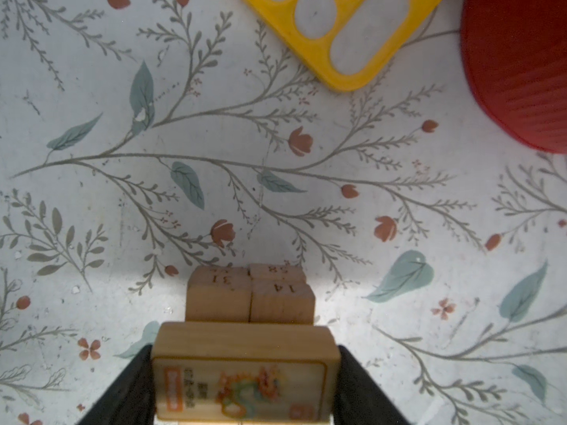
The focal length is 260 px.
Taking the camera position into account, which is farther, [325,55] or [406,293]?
[406,293]

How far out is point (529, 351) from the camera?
0.506 feet

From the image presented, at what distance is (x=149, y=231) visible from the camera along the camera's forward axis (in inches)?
4.64

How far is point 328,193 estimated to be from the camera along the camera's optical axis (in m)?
0.13

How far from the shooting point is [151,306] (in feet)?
0.40

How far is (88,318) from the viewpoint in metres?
0.12

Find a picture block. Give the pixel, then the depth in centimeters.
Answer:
(240, 371), 8.2 centimeters

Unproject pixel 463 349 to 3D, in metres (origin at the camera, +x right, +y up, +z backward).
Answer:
(0.090, -0.065, -0.149)

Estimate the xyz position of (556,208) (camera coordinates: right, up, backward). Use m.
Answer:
(0.127, 0.002, -0.144)

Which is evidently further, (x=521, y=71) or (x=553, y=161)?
(x=553, y=161)

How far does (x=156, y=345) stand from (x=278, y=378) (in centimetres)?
3.9

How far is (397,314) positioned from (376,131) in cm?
8.5

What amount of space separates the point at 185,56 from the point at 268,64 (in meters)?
0.04

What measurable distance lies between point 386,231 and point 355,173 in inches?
1.20

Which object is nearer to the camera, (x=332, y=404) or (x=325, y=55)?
(x=332, y=404)

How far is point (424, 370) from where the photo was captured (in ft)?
0.48

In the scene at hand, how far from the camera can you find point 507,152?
13.7cm

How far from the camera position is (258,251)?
0.13 m
